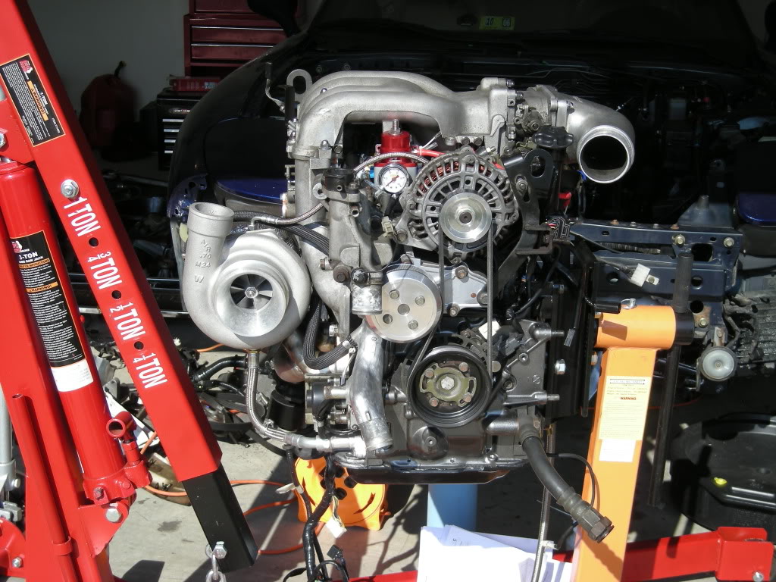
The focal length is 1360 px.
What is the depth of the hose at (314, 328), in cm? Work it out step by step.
Opposite edges: (316, 301), (353, 346)
True span ≈ 8.6 cm
Span in pixels = √((353 - 316)² + (346 - 301)²) = 58 px
Distance from the camera = focal length × true span / span in pixels = 1360 × 8.6 / 58 = 201.7 cm
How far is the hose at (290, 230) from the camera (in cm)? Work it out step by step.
Opposite edges: (234, 223), (328, 243)
True span ≈ 14.3 cm
Span in pixels = √((328 - 234)² + (243 - 223)²) = 96 px
Distance from the camera = focal length × true span / span in pixels = 1360 × 14.3 / 96 = 202.6 cm
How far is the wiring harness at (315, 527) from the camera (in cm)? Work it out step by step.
Opposite edges: (288, 449), (308, 571)
True span ≈ 18.6 cm
Span in pixels = √((308 - 288)² + (571 - 449)²) = 124 px
Distance from the camera = focal length × true span / span in pixels = 1360 × 18.6 / 124 = 204.0 cm
